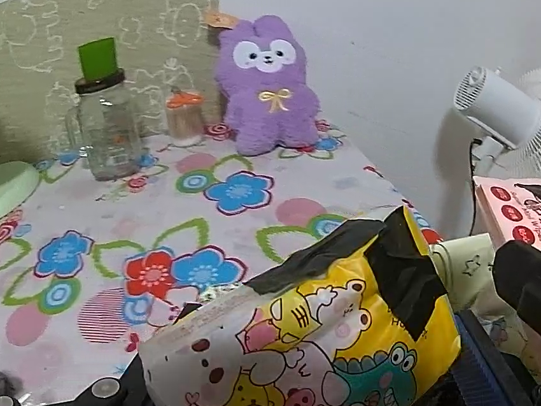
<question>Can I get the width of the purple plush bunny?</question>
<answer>0.121 metres</answer>
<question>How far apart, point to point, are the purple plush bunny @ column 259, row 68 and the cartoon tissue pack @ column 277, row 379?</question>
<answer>0.511 metres</answer>
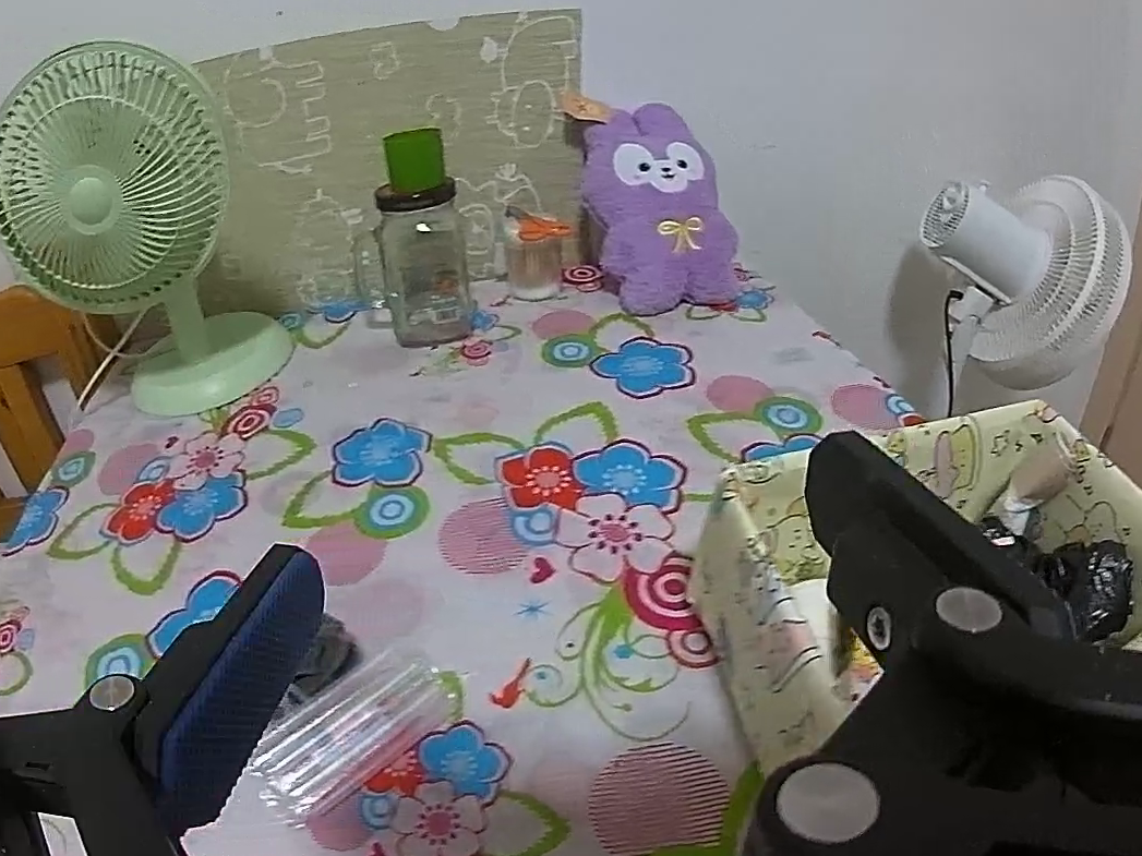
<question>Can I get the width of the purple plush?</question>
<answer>0.119 metres</answer>
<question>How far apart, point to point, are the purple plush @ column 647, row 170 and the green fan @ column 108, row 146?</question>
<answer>0.478 metres</answer>
